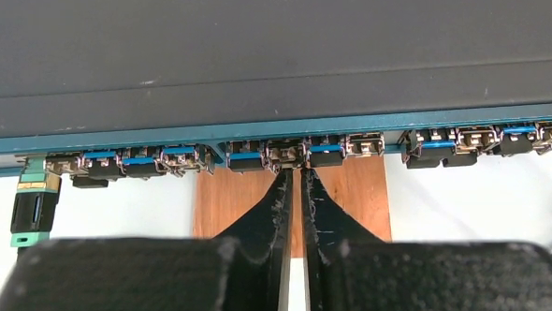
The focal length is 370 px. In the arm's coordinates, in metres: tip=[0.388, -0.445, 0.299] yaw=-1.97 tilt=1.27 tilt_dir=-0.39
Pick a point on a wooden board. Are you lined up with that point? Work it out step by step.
Wooden board: pixel (356, 184)
Spot straight below the gripper: (296, 176)
Gap right in the picture ≈ 0.052 m
Gap up in the picture ≈ 0.064 m, ignoring height (the point only appears below the landing spot because of the viewpoint)
Picture right, in the arm's axes = (cos(yaw), sin(yaw)) = (cos(-1.97), sin(-1.97)) = (-0.389, -0.921)
Picture up, in the arm's axes = (-sin(yaw), cos(yaw)) = (0.921, -0.389)
Move = gap right × picture right + gap up × picture up = 0.052 × (-0.389, -0.921) + 0.064 × (0.921, -0.389) = (0.039, -0.073) m
New position = tip + move = (0.388, -0.445) + (0.039, -0.073) = (0.427, -0.518) m
Length of the move = √(0.039² + (-0.073)²) = 0.083 m
Lined up (within 0.02 m)? 0.083 ≥ 0.02, so no
